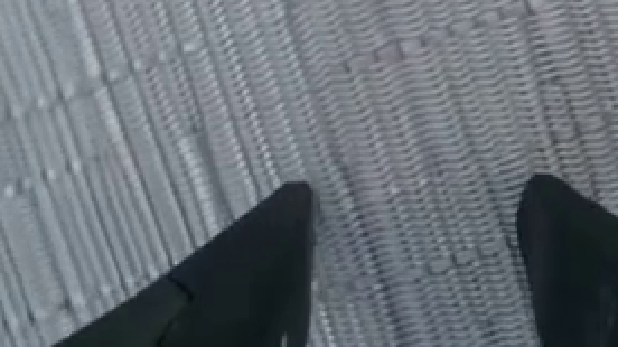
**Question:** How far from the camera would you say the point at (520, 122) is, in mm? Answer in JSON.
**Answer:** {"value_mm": 96}

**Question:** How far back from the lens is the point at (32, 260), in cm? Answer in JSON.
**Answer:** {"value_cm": 10.9}

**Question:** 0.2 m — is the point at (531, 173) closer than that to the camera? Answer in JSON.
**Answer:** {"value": true}

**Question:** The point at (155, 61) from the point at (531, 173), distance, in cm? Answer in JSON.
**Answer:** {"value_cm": 5.4}

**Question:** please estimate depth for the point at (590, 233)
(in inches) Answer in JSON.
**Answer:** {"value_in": 3.4}

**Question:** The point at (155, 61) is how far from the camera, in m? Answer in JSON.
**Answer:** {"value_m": 0.102}

